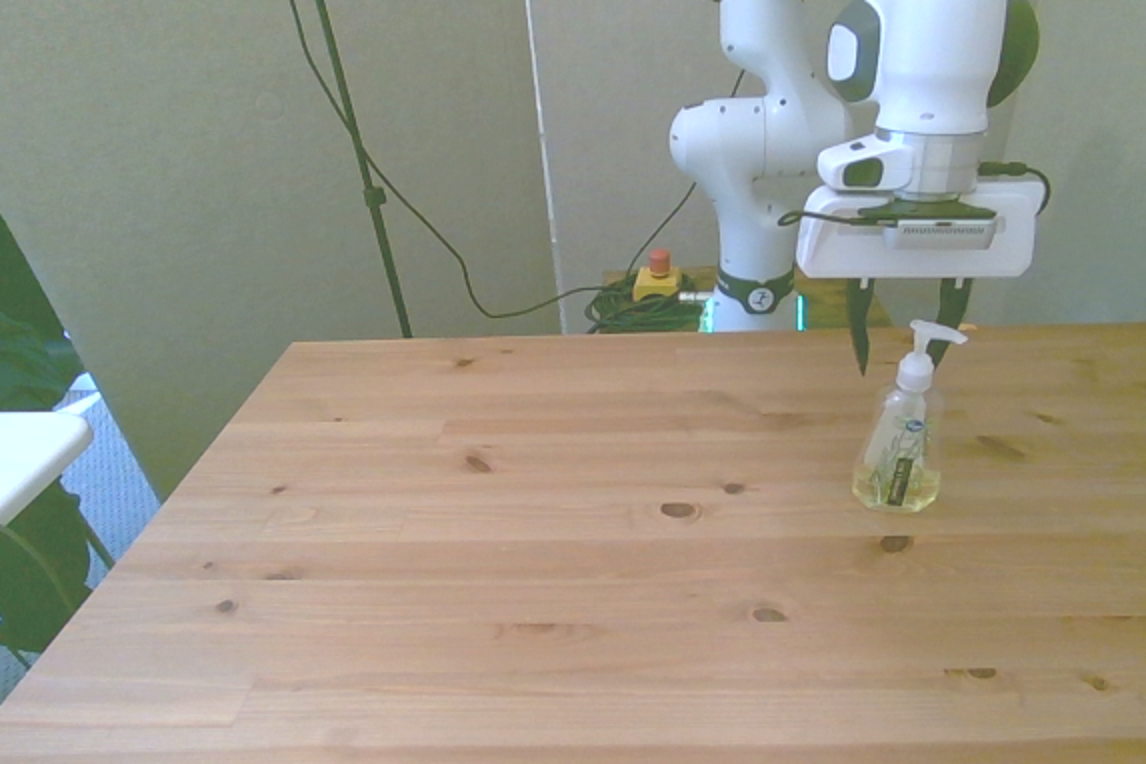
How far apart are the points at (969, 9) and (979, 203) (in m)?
0.153
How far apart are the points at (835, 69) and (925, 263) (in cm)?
18.5
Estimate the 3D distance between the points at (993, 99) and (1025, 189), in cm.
10.4
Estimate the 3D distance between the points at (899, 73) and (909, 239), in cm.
13.4
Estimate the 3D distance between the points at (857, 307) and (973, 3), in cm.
25.0
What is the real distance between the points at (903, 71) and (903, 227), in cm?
12.5
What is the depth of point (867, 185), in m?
0.635
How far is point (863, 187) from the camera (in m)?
0.636
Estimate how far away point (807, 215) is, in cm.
67.0
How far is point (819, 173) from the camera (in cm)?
66.0
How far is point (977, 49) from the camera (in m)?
0.578
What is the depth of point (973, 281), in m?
0.690
